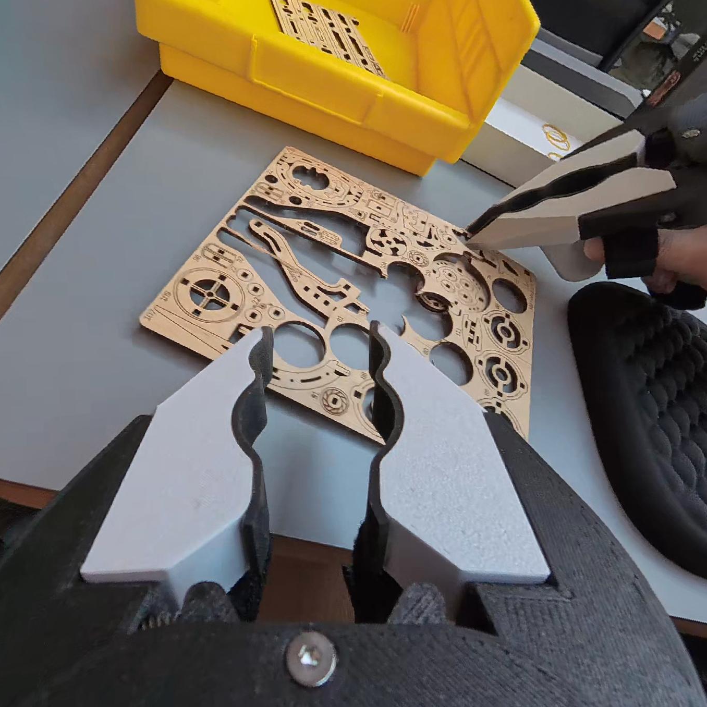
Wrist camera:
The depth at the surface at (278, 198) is 0.233 m.
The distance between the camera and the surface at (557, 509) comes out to 0.074 m.
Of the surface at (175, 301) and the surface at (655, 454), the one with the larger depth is the surface at (655, 454).
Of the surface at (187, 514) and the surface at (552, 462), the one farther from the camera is the surface at (552, 462).
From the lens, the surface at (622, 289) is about 0.297 m away.
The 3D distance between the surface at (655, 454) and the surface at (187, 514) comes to 0.226 m.
